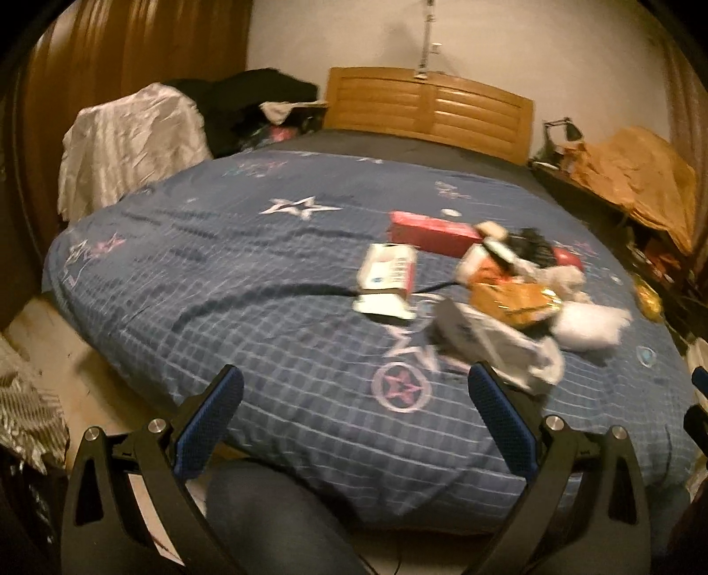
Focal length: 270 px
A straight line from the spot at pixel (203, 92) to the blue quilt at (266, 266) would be 1.762 m long.
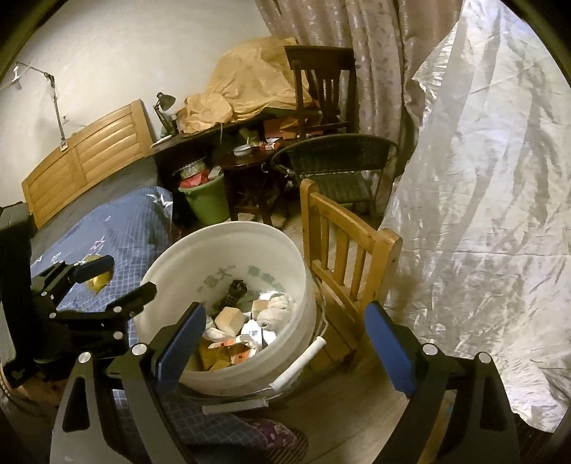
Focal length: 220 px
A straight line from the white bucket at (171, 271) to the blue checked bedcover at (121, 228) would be 0.332 m long.
